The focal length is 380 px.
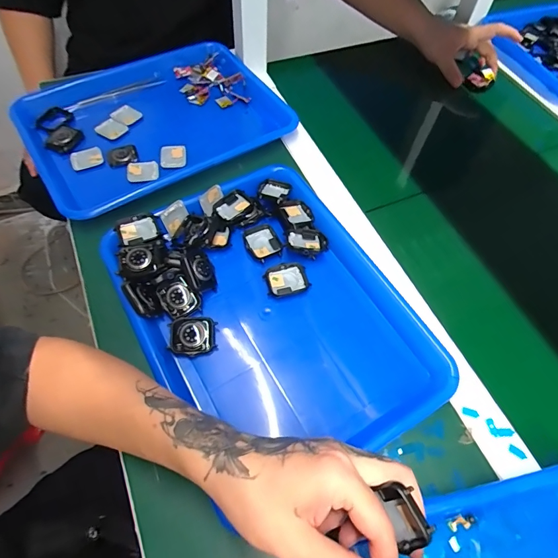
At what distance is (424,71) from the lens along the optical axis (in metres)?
0.77

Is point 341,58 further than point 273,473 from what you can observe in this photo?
Yes

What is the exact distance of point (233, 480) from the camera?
0.766 ft

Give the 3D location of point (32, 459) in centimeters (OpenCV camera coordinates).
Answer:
(-60.3, 44.1, 92.8)

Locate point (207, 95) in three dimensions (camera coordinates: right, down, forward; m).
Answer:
(-0.108, -0.275, 0.568)

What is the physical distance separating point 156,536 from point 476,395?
317mm

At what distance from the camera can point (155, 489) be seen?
32.6 cm

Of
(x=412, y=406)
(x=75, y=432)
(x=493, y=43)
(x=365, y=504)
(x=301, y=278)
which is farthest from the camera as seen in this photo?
(x=493, y=43)

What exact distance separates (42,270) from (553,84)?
1.37 m

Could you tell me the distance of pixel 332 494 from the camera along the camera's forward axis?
218 mm

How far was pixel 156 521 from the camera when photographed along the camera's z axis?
1.038ft

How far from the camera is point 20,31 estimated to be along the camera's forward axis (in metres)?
0.83

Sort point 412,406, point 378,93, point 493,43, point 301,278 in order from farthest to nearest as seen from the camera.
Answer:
1. point 378,93
2. point 493,43
3. point 301,278
4. point 412,406

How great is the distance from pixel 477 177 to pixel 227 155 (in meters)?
0.86

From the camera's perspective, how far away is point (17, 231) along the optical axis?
1313 millimetres

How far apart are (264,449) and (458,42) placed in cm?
67.9

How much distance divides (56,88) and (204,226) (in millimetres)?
328

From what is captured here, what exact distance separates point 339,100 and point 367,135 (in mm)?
129

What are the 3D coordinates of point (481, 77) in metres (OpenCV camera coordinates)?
(0.330, -0.329, 0.618)

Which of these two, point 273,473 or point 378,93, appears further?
point 378,93

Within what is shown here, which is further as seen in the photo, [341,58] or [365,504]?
[341,58]

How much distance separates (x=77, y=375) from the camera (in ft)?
1.01

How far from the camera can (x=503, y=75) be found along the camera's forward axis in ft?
2.02
